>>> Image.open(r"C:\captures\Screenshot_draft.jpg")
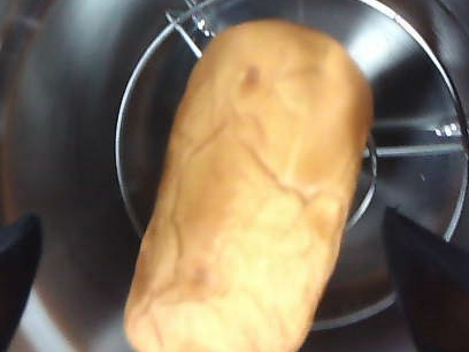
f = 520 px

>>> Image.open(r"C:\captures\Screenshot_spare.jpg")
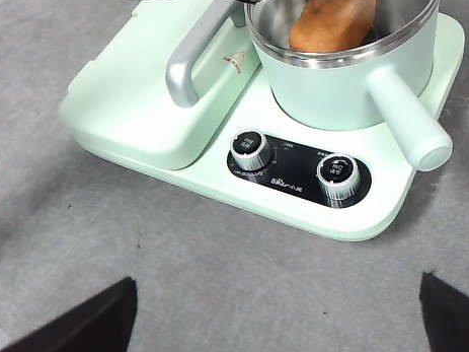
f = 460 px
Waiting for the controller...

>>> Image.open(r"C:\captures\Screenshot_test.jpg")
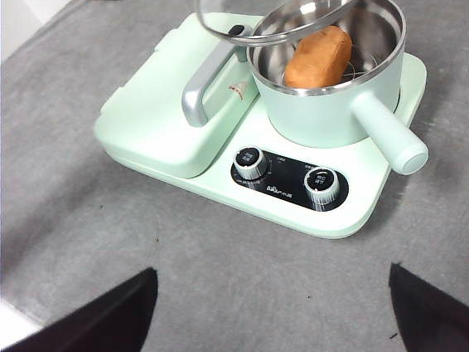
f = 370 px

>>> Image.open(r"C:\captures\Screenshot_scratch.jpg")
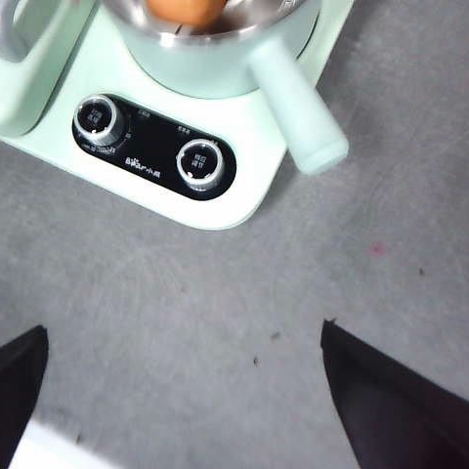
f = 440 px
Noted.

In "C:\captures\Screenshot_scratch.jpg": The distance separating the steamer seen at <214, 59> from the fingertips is 20 cm.
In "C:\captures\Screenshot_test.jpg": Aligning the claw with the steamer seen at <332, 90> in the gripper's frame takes 5 cm to the right and 3 cm up.
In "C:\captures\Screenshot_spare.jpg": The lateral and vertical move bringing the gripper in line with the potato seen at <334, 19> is 5 cm to the right and 6 cm up.
